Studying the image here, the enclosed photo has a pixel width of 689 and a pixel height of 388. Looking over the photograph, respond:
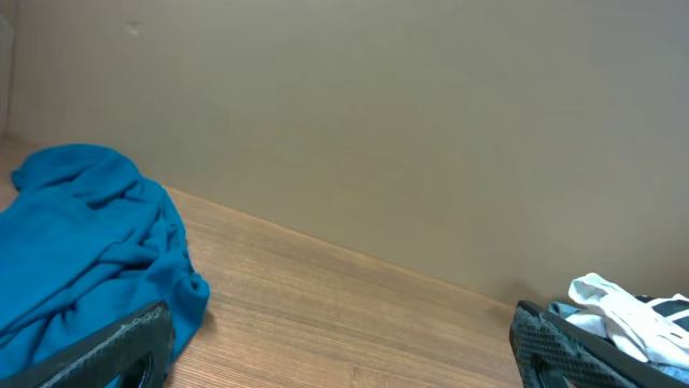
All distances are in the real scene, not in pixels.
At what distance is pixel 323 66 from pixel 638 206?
0.594 metres

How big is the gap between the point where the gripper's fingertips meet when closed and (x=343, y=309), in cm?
40.4

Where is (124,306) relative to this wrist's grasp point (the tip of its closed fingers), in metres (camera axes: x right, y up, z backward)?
(-0.206, -0.071, -0.229)

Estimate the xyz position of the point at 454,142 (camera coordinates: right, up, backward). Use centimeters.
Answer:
(18.2, 8.6, -58.0)

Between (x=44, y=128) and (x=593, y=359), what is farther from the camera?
(x=44, y=128)

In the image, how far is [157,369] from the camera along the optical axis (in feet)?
0.288

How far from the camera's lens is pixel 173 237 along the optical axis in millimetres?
471

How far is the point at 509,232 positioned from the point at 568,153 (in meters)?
0.165

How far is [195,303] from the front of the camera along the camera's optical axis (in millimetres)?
342

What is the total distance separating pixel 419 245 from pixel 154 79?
1.765 ft

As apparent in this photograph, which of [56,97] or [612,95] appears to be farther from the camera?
[56,97]

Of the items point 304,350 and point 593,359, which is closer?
point 593,359

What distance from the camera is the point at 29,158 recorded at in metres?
0.496

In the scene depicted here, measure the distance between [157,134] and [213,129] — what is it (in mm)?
100

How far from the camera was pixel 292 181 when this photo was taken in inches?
24.32

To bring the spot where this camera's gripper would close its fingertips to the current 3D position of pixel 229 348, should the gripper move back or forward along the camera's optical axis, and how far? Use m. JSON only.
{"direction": "forward", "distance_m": 0.255}

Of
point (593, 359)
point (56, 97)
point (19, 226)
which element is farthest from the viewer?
point (56, 97)

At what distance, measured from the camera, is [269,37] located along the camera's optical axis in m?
0.537

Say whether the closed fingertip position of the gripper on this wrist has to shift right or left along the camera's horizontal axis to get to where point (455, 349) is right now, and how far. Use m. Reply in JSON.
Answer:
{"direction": "right", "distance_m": 0.157}

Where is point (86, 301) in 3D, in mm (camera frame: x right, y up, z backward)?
(-240, -99, -320)

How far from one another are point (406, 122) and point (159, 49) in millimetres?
411

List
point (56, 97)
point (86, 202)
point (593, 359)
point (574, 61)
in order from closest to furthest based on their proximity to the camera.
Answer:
1. point (593, 359)
2. point (86, 202)
3. point (574, 61)
4. point (56, 97)

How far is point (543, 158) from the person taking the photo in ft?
1.912

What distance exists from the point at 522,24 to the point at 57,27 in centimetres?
71.7

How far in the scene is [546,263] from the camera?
0.655 meters

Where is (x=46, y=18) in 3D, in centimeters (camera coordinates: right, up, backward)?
(-46.7, 27.5, -54.2)

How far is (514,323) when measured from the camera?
9.5cm
